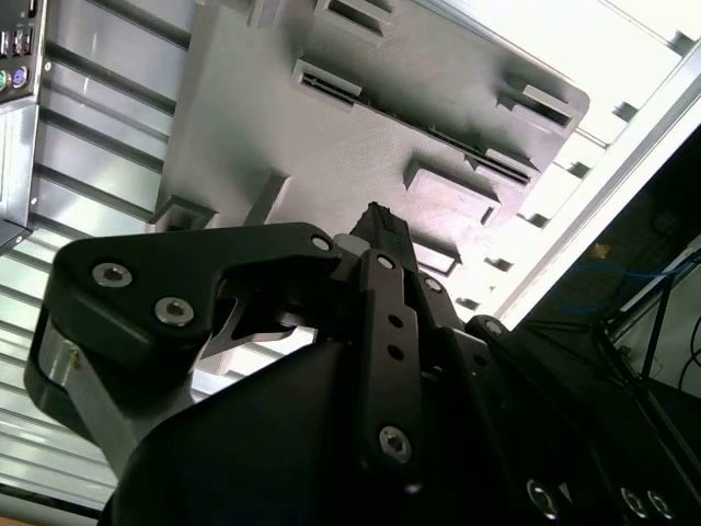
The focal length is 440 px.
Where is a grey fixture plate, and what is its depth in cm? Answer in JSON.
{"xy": [252, 119], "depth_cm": 25.4}
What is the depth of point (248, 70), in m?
0.24
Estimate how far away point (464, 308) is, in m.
0.33
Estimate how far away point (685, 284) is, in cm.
113.8
